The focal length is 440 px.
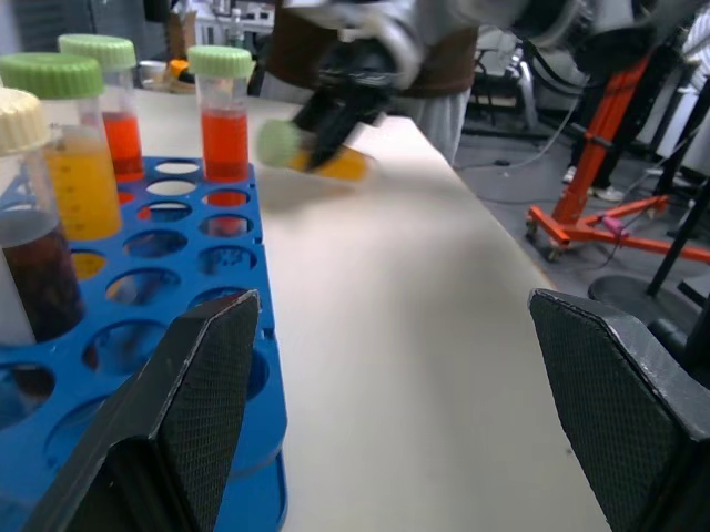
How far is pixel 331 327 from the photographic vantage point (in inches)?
9.40

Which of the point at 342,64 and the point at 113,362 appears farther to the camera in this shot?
the point at 342,64

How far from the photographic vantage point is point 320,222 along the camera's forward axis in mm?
344

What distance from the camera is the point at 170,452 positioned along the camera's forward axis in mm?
59

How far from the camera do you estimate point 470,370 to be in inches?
8.72

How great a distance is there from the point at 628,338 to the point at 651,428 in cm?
1.5

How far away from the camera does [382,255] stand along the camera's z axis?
31.2 centimetres

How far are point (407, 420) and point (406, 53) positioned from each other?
280 millimetres

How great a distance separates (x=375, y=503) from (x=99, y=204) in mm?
174

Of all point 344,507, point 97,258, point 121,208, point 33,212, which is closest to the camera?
point 33,212

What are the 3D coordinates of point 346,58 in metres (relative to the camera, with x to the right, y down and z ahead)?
(-0.007, -0.164, 0.340)

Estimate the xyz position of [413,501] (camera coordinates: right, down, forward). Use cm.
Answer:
(2.1, 8.6, 16.0)

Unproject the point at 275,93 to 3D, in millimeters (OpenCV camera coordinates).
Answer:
(-142, -314, 784)

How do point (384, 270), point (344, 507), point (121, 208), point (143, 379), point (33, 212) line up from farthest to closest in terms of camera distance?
point (384, 270) → point (121, 208) → point (344, 507) → point (33, 212) → point (143, 379)

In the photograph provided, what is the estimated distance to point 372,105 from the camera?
35.5 cm

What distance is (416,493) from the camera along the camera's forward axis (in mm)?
163

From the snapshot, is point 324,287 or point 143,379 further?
point 324,287

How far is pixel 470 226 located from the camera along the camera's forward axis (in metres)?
0.372

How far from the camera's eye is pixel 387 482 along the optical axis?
0.165 metres

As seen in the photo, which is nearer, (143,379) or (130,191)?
(143,379)

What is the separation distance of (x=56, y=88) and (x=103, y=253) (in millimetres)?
69

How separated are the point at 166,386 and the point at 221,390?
16 millimetres

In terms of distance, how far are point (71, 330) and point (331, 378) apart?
0.356 ft
